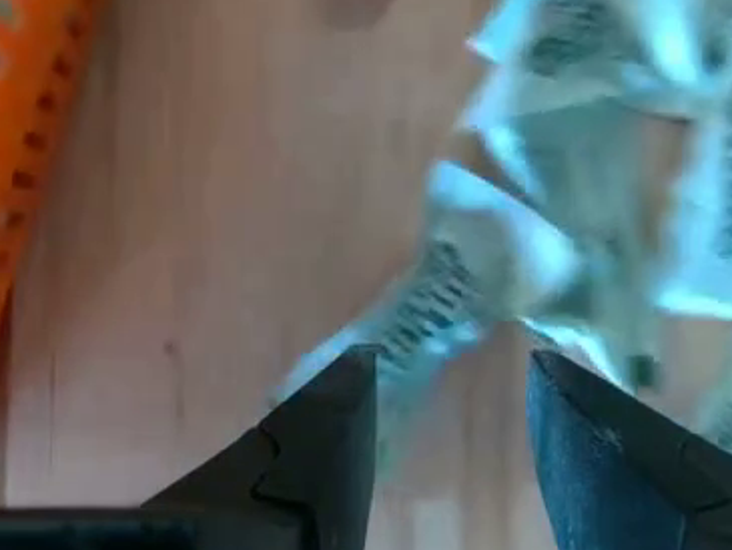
Operator: In terms of depth, which comes first from the camera: the spot at pixel (638, 414) or the spot at pixel (27, 336)?
Robot: spot at pixel (638, 414)
Operator: Measure the straight-line distance from the spot at pixel (660, 151) to the spot at pixel (27, 336). Report lengths in cm.
Robot: 12.9
Operator: Along the viewing direction, how far away is the spot at pixel (590, 189) in cm?
Robot: 12.4
Operator: How far is the spot at pixel (165, 207) from where the picture was taken in cm?
Robot: 12.8
